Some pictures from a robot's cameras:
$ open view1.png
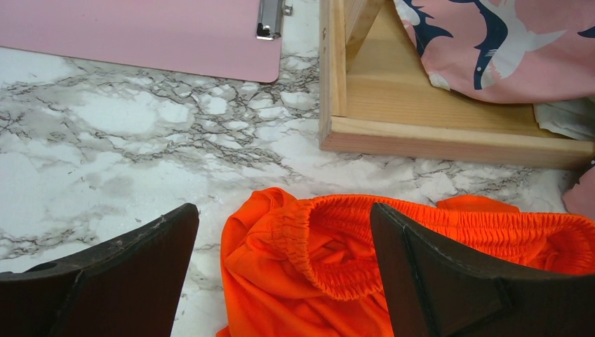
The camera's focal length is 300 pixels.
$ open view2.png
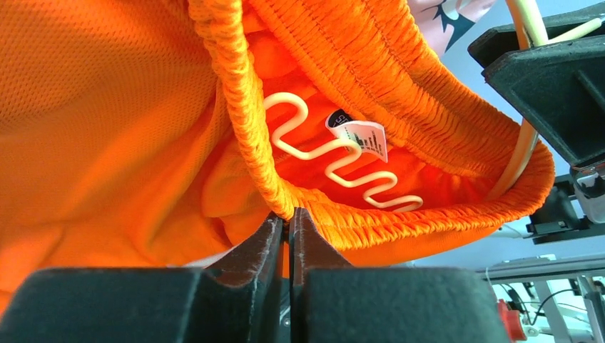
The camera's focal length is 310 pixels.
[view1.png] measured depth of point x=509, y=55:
0.341 metres
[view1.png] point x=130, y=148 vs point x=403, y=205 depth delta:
0.054 metres
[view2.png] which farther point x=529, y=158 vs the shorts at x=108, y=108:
Point x=529, y=158
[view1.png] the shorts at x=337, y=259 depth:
0.274 metres
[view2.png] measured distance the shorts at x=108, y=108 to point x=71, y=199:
0.059 metres
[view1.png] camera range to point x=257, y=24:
0.359 metres
